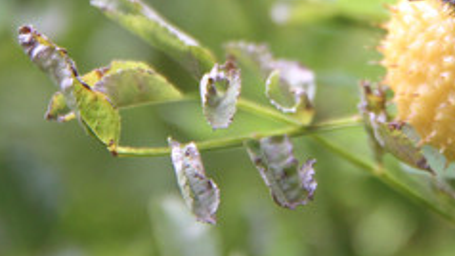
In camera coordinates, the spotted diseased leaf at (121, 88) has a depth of 0.186 metres.
